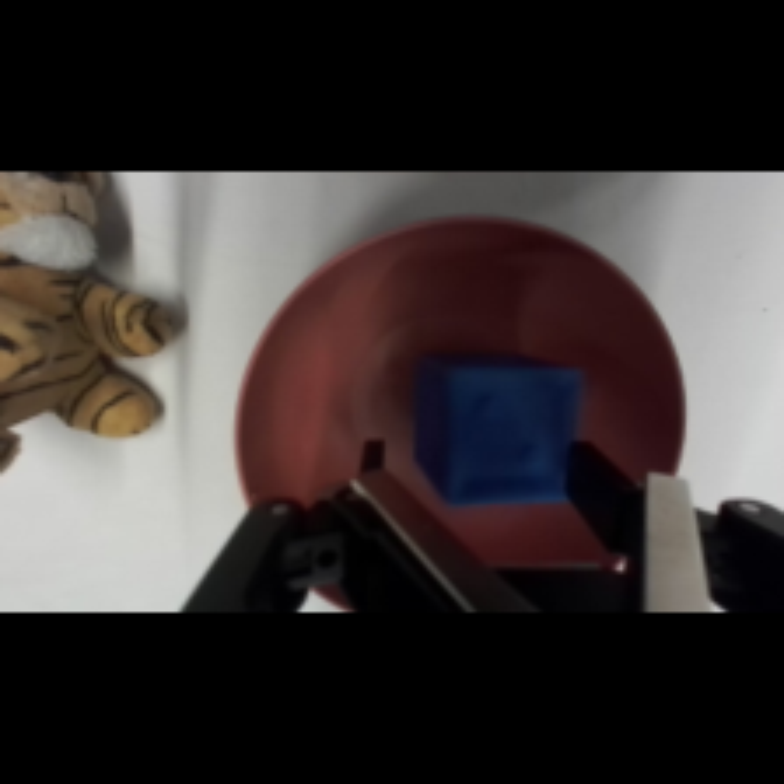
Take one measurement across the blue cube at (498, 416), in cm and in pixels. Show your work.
Actual span ≈ 5.3 cm
Edge pixels: (498, 362), (498, 502)
Span in the image = 502 - 362 = 140 px
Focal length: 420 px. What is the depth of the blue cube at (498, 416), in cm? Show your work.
Depth = focal length * actual span / span in the image = 420 * 5.3 / 140 = 15.9 cm
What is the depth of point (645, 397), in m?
0.181
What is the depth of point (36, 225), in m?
0.150
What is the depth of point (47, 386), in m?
0.173
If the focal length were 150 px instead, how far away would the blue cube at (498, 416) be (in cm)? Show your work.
Depth = focal length * actual span / span in the image = 150 * 5.3 / 140 = 5.7 cm
